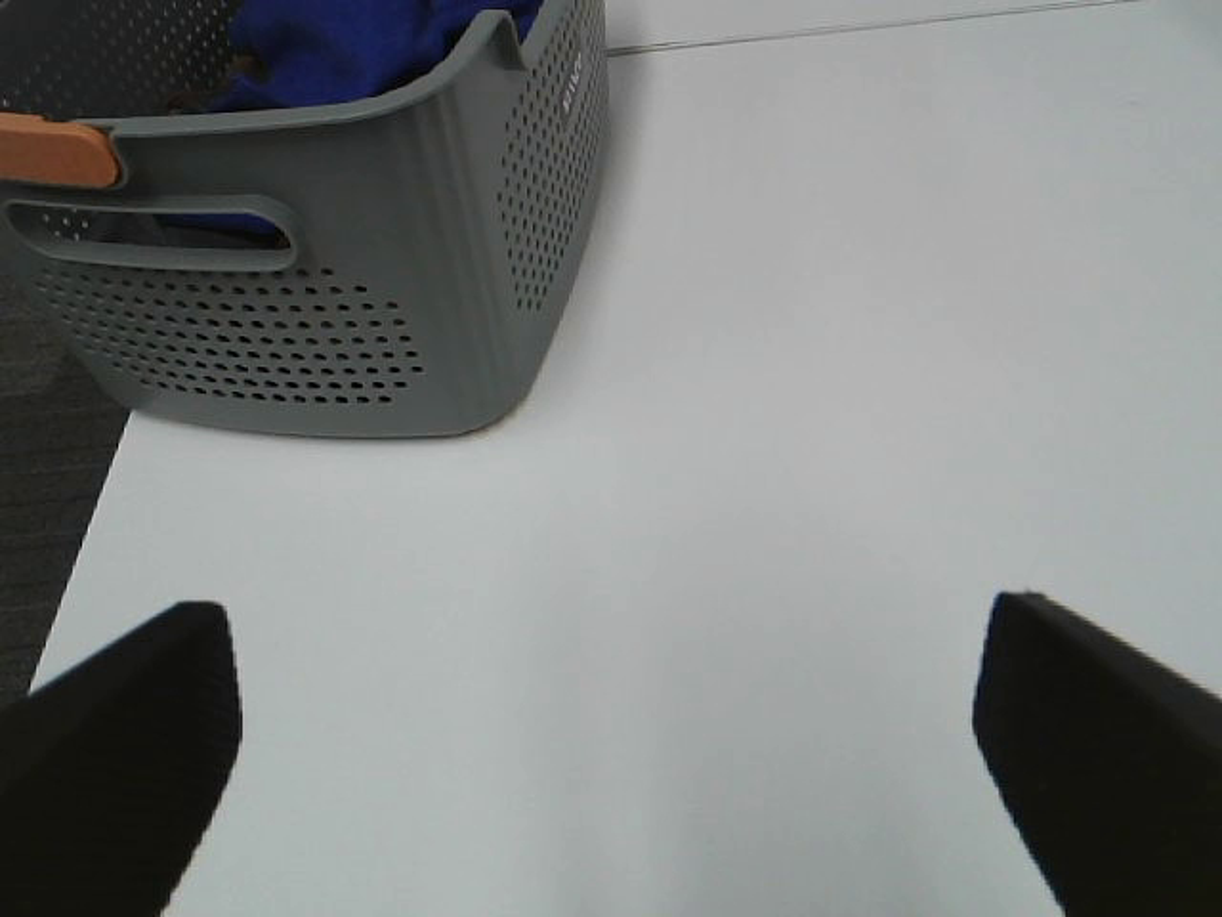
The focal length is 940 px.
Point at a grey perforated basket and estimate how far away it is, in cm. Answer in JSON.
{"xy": [380, 289], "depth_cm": 38.2}
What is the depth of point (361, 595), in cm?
41.6
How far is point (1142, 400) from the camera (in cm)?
44.7
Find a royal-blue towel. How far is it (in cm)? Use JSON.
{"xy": [352, 42], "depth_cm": 51.3}
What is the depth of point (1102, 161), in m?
0.566
